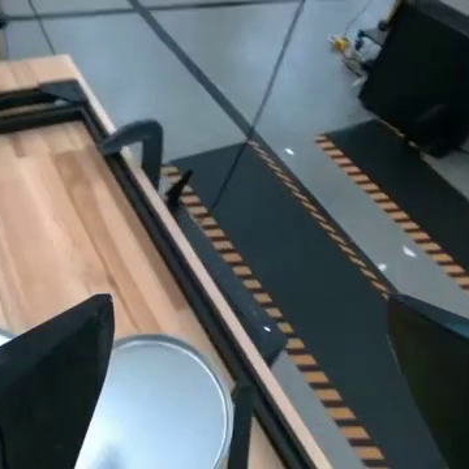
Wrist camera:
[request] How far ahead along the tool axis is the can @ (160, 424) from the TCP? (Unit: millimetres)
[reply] Estimated 35 millimetres.
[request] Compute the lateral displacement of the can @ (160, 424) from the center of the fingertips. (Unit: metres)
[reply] From here, 0.033 metres left.
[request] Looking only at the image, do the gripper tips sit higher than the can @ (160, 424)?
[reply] Yes.
